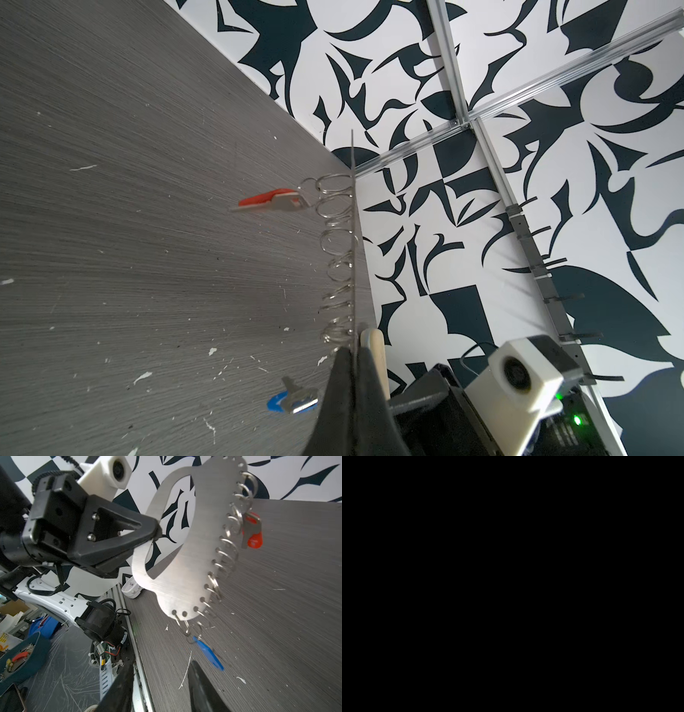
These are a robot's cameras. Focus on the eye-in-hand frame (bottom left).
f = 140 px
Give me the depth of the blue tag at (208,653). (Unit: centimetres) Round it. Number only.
31
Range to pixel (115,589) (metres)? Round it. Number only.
0.67
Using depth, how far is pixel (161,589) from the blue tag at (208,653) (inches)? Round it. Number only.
10
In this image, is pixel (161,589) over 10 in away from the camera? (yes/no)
No.
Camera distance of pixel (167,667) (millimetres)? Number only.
341
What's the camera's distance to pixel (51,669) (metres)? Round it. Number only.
0.49
